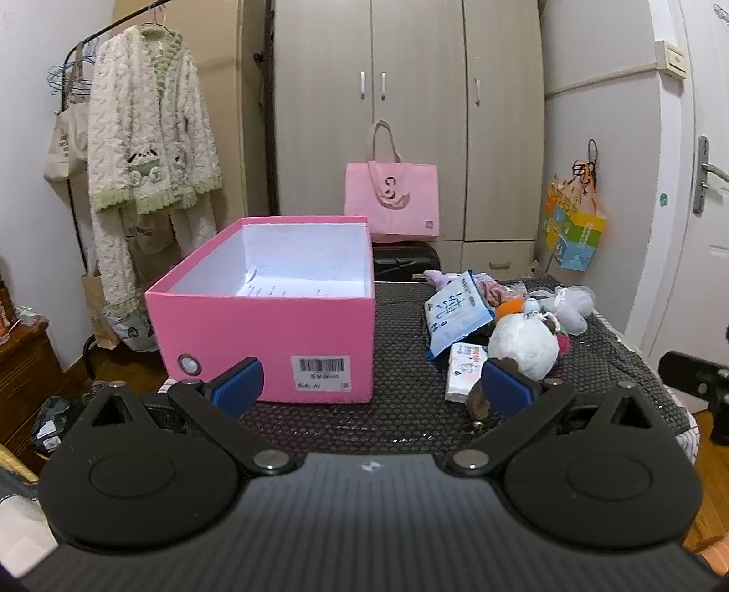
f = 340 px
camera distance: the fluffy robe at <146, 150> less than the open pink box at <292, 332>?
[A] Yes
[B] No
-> [B] No
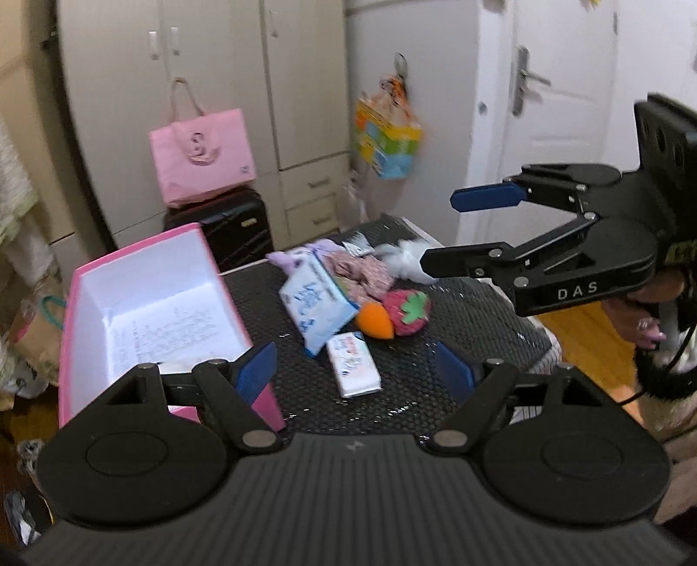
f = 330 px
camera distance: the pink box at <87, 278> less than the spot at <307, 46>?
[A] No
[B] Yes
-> [B] Yes
